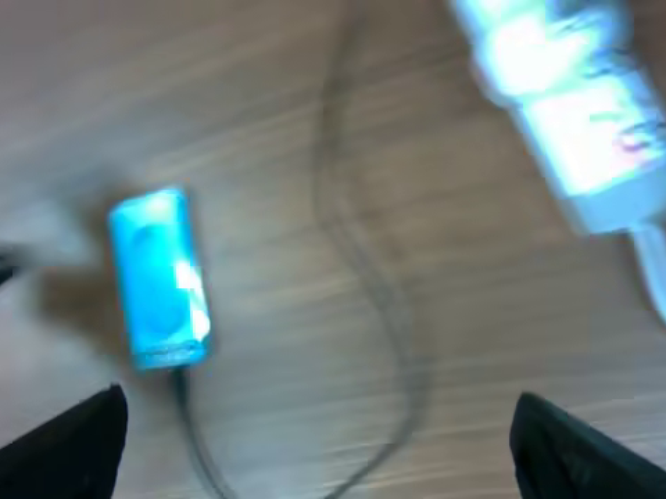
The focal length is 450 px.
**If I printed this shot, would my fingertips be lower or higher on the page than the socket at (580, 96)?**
lower

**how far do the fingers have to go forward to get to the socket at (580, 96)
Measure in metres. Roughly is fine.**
0.23 metres

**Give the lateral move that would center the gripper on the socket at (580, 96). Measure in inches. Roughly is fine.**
right 7 inches

